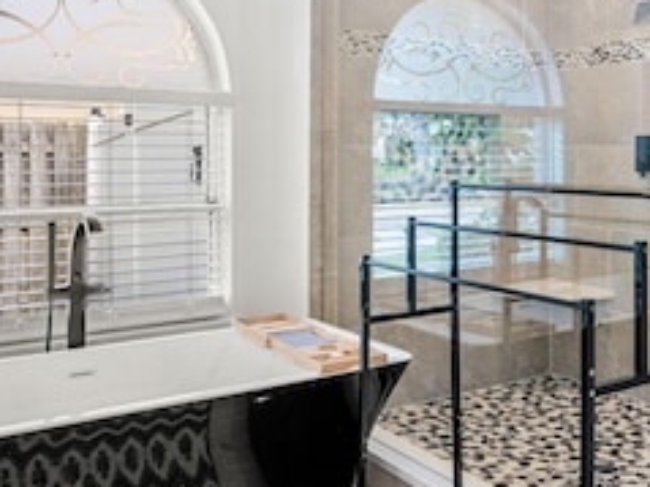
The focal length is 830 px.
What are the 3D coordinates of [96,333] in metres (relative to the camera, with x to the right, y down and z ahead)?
(-0.85, 0.33, 3.36)

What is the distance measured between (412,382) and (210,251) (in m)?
1.01

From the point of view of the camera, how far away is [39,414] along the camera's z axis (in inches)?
119

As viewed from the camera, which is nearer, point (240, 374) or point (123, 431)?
point (123, 431)

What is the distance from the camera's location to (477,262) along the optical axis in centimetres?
284

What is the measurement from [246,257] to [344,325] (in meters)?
0.51

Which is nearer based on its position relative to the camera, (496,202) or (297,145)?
(496,202)

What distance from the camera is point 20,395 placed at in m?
2.99

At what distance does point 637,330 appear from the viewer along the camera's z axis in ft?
7.09

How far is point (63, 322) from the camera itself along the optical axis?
332cm

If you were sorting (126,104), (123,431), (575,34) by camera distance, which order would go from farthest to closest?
(126,104) → (575,34) → (123,431)

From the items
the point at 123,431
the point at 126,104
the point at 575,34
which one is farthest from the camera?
the point at 126,104

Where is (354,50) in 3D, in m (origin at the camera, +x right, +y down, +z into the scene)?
(0.13, -0.82, 3.44)

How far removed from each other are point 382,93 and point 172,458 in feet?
5.46

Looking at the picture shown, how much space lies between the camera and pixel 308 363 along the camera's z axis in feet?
9.48

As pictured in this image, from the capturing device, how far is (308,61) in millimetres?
3425

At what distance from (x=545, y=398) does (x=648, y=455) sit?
44 centimetres

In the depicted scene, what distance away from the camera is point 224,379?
3.23 m

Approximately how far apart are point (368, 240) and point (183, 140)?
2.88ft

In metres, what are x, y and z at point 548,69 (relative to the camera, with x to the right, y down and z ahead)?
(0.83, -0.65, 2.95)

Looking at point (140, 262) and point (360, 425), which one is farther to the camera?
point (140, 262)

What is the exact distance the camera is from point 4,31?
10.2 ft

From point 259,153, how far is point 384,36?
2.41 ft
